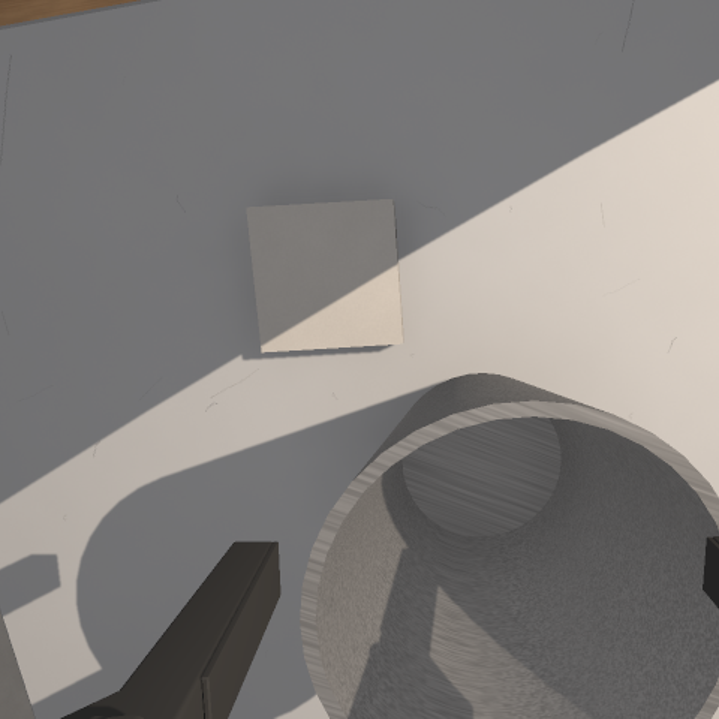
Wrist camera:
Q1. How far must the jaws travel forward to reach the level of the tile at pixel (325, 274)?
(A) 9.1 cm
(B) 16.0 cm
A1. (A) 9.1 cm

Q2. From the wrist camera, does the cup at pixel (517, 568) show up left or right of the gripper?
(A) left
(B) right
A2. (B) right

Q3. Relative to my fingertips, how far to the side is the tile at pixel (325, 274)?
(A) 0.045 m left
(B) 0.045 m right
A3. (A) 0.045 m left

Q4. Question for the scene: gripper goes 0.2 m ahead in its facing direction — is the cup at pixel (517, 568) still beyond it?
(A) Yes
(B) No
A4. (B) No

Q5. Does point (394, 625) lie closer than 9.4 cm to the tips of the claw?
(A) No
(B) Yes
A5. (B) Yes

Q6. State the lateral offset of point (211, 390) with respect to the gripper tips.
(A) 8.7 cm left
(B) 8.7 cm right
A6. (A) 8.7 cm left

